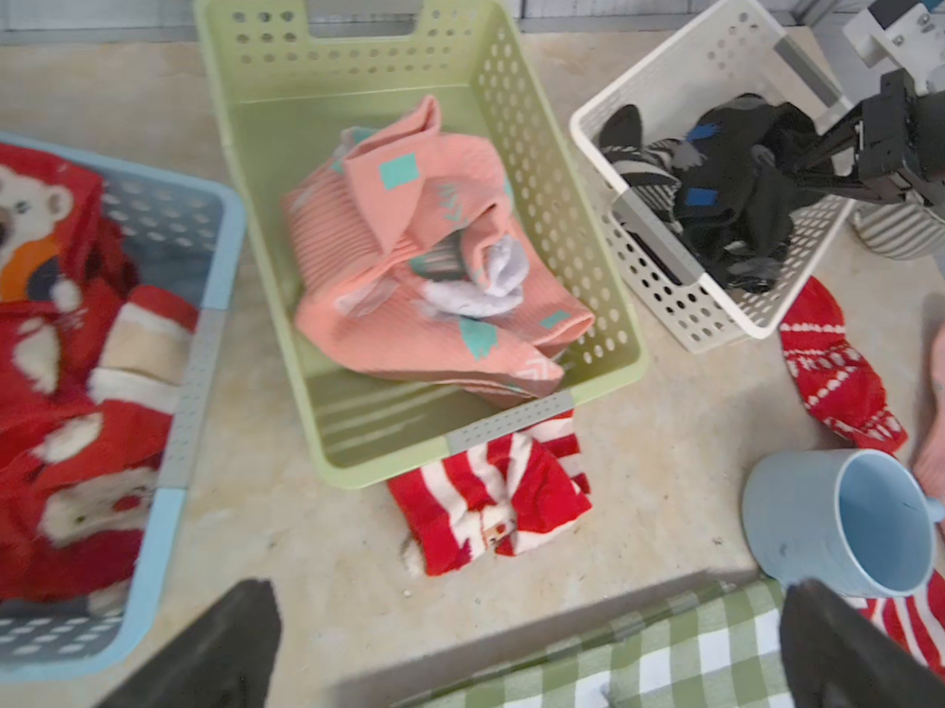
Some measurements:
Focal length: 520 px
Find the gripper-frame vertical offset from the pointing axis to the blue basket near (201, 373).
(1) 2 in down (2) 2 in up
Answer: 1
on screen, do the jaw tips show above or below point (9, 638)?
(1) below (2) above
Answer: 2
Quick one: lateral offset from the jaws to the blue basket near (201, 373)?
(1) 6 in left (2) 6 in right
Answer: 1
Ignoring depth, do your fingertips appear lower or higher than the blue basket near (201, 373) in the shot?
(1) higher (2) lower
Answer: 2
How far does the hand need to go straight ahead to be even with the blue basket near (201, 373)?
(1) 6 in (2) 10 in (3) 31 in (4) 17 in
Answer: 1
